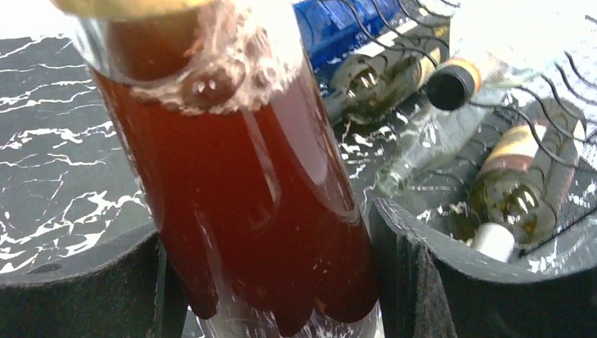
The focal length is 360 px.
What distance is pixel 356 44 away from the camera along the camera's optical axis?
43.2 cm

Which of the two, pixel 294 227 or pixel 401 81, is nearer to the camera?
pixel 294 227

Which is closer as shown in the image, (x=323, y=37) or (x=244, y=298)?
(x=244, y=298)

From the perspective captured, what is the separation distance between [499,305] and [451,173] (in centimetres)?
36.5

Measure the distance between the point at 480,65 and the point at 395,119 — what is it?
198 millimetres

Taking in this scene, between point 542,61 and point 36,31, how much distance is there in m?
0.520

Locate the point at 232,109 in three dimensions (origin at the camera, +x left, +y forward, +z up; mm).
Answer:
(12, 67, 11)

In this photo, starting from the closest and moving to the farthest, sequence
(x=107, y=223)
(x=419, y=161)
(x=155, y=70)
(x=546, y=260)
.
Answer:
(x=155, y=70), (x=107, y=223), (x=419, y=161), (x=546, y=260)

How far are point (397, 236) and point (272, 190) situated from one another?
4.6cm

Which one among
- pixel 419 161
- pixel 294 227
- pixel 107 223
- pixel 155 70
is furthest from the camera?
pixel 419 161

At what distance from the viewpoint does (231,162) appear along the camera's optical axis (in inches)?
2.82

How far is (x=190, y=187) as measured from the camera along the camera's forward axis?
0.074 meters

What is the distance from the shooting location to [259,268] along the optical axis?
8.4 centimetres

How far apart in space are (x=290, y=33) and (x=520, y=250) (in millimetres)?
373

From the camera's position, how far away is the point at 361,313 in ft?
0.357

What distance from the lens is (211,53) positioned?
0.063m

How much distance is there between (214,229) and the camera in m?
0.079

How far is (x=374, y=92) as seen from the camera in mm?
354

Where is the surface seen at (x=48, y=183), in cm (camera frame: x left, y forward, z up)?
(21.0, 30.2, -1.2)

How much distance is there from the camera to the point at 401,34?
0.392 m

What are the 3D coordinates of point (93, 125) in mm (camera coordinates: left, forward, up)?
(197, 345, 42)
